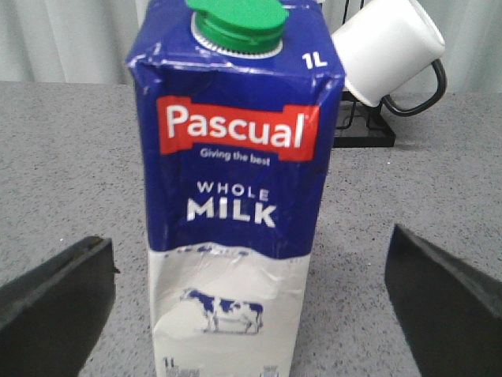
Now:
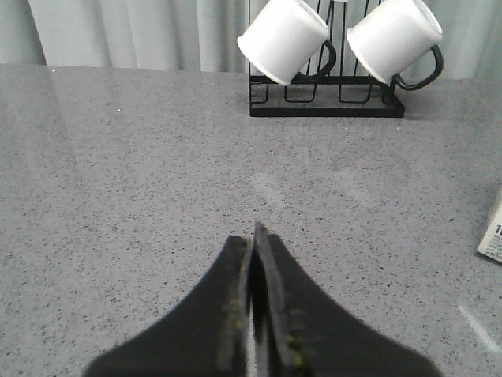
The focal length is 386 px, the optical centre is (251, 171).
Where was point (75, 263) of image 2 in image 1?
out of view
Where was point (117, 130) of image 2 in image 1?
[18, 174]
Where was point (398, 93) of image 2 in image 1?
[385, 113]
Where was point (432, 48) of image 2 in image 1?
[433, 63]
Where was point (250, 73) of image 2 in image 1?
hidden
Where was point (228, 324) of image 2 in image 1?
on the gripper
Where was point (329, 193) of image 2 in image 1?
hidden
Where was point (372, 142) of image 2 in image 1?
[358, 184]
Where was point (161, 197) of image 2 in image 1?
hidden
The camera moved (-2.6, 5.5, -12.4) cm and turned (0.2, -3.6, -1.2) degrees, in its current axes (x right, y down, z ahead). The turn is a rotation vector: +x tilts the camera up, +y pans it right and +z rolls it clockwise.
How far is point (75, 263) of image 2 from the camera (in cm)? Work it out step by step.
In image 1: out of view, so can't triangulate
Depth ≈ 33.7 cm
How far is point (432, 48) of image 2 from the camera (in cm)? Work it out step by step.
In image 1: (433, 63)
Lens distortion: small
With the camera's turn undone = (433, 63) rotated by (-0.2, 3.6, 1.2) degrees = (466, 65)
Disparity in x = 466 − 432 = 34 px
Pixels from centre = 466 − 251 = 215 px
Depth = (focal length × move right − pixels from centre × move ahead) ÷ disparity = (386 × (-2.6) − 215 × (-12.4)) ÷ 34 = (-1003.6 − (-2666)) ÷ 34 = 1662.4 ÷ 34 = 48.9 cm
